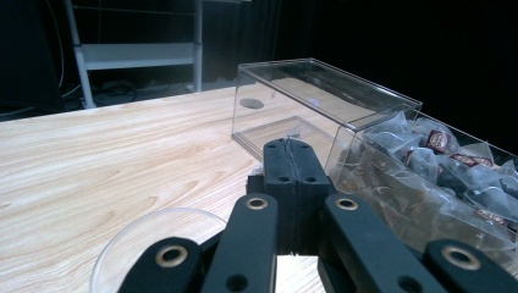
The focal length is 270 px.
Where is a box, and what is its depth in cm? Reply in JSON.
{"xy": [303, 100], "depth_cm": 28.0}
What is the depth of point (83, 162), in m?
0.312
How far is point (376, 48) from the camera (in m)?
1.009
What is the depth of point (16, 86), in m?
1.174
